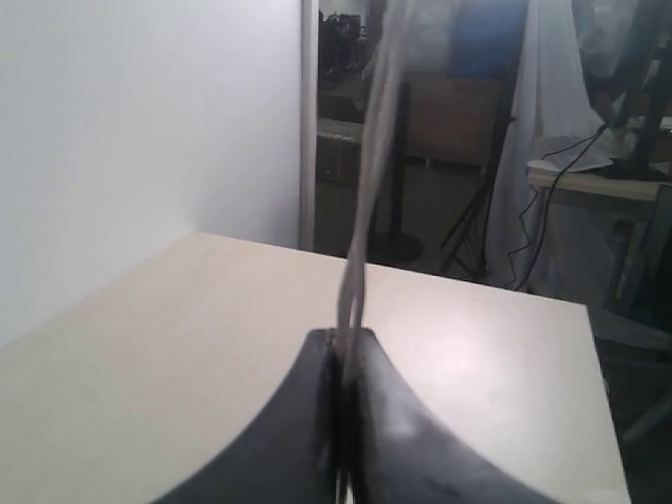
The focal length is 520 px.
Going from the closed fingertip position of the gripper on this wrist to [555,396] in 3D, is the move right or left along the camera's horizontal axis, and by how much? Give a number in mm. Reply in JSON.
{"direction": "right", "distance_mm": 256}

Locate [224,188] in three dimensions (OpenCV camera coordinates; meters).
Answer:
(-0.236, -0.085, 1.108)

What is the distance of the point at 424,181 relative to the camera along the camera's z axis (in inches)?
142.18

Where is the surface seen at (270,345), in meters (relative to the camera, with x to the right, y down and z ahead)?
(-0.083, 0.154, 0.676)

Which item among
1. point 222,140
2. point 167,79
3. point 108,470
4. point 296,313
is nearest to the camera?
point 108,470

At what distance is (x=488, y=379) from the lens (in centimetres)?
62.9

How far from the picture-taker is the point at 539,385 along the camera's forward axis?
622 mm

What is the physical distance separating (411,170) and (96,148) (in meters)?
3.079

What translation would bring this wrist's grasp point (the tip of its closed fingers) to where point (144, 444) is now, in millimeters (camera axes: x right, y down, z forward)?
(-189, 182, 396)

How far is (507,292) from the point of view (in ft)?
2.749

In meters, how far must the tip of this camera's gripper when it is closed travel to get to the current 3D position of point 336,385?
0.022

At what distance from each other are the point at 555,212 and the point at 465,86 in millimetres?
1711

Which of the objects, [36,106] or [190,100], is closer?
[36,106]

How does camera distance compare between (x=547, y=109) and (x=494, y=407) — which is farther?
(x=547, y=109)

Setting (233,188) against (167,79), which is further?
(233,188)

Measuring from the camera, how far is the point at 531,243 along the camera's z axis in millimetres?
1684

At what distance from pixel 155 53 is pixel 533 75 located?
1.740 meters

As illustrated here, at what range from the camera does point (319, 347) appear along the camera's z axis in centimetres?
10.4

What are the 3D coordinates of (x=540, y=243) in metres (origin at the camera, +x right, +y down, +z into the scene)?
(0.662, 0.048, 1.669)

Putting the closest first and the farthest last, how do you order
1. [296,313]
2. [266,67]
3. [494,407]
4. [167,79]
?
[494,407] < [296,313] < [167,79] < [266,67]

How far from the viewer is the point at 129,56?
0.776 m

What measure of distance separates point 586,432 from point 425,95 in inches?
122.80

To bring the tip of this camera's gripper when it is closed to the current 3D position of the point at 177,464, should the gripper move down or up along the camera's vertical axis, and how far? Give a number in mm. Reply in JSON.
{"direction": "down", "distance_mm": 192}

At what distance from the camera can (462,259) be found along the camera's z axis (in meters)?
2.558

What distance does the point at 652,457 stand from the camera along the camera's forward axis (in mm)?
1457

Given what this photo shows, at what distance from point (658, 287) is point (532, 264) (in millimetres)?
386

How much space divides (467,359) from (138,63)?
645mm
